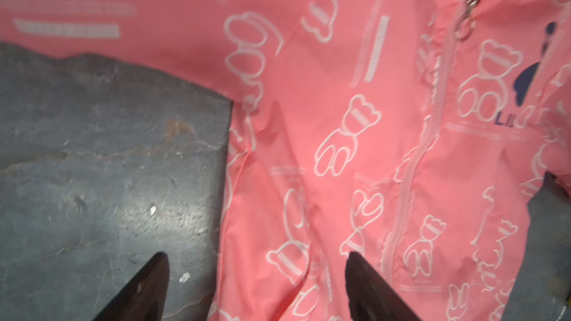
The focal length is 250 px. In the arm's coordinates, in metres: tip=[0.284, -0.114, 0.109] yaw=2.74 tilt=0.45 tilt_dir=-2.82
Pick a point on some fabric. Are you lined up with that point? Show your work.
Fabric: at (400, 132)
Where the gripper would land: (209, 178)
Offset right in the picture ≈ 0.157 m
Offset up in the picture ≈ 0.027 m
Picture right, in the arm's axes = (cos(yaw), sin(yaw)) = (cos(2.74), sin(2.74)) = (-0.920, 0.391)
Picture up, in the arm's axes = (-sin(yaw), cos(yaw)) = (-0.391, -0.920)
Move = offset right * picture right + offset up * picture up = 0.157 * (-0.920, 0.391) + 0.027 * (-0.391, -0.920) = (-0.155, 0.037) m
New position = tip + move = (0.284, -0.114) + (-0.155, 0.037) = (0.129, -0.077) m
Distance to move = sqrt((-0.155)^2 + 0.037^2) = 0.159 m
Lined up (within 0.02 m)? 0.159 >= 0.02, so no
